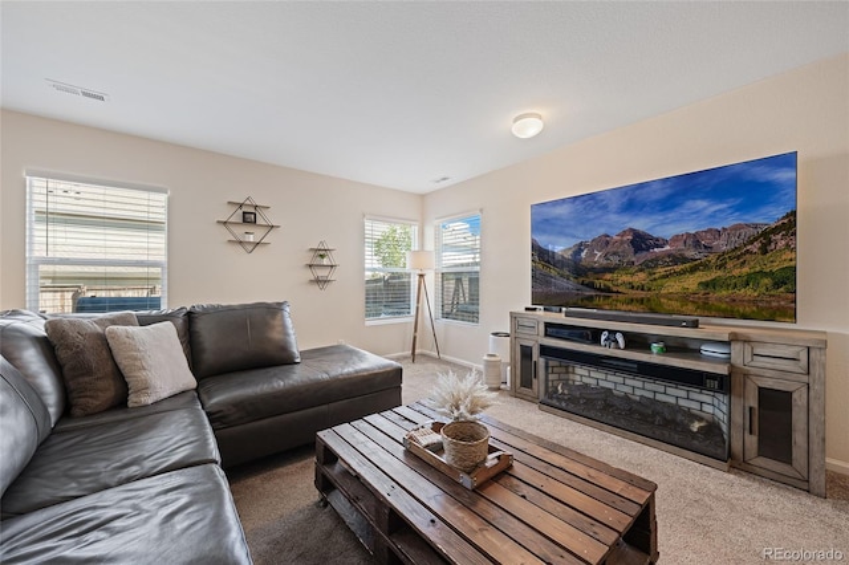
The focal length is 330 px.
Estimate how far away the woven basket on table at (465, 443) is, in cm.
127.9
